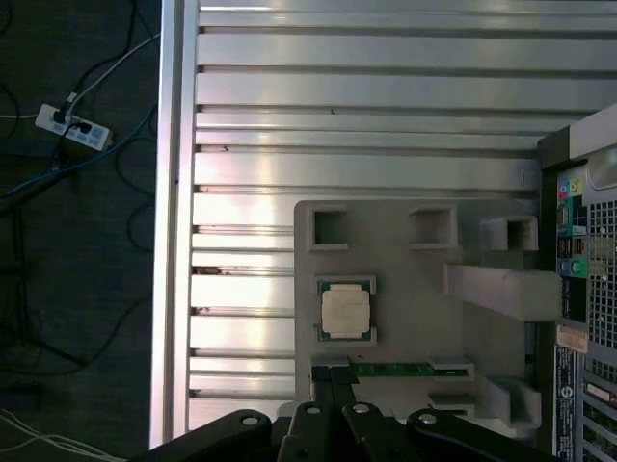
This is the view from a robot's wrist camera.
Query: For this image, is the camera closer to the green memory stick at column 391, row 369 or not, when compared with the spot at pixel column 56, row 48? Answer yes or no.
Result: yes
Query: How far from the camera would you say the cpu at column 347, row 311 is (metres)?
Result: 0.345
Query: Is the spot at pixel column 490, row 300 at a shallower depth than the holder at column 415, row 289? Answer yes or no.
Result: yes
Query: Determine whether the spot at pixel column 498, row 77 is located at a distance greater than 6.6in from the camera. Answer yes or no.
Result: yes
